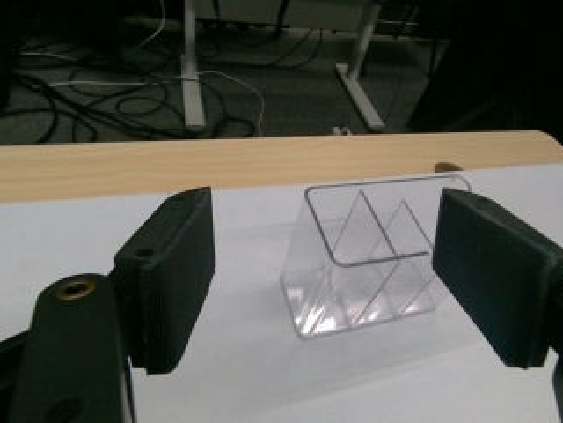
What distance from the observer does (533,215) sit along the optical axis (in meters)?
0.418

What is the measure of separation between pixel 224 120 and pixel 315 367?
1.341 meters

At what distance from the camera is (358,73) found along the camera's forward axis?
5.766ft

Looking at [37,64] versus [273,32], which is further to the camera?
[273,32]

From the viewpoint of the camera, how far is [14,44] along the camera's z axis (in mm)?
1420

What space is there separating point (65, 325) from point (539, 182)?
541 mm

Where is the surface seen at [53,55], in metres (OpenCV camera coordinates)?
(-0.920, -0.630, 1.583)

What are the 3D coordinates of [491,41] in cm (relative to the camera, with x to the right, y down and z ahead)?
(65.5, -52.9, 114.8)

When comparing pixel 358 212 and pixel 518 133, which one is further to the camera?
pixel 518 133

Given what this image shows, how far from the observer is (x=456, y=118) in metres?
1.357

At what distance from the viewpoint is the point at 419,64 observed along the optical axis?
2.070 m

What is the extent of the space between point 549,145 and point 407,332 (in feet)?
1.491

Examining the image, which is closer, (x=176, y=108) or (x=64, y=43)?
(x=176, y=108)

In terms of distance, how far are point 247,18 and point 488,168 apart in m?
1.274

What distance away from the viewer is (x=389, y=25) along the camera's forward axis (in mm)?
2157

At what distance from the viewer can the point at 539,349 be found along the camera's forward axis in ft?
0.234

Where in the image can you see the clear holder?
(368,259)

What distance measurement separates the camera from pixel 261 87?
5.588 ft
